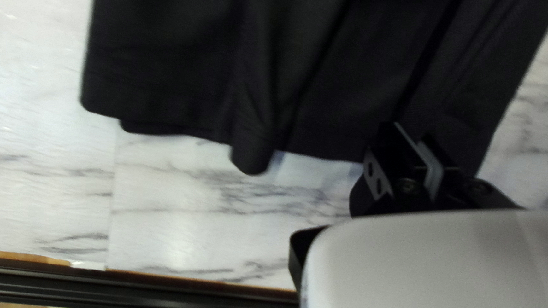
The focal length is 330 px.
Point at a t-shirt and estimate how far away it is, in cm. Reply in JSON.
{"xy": [191, 49], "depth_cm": 16.0}
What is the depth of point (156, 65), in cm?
15.8
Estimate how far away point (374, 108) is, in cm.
19.3
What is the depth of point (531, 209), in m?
0.26
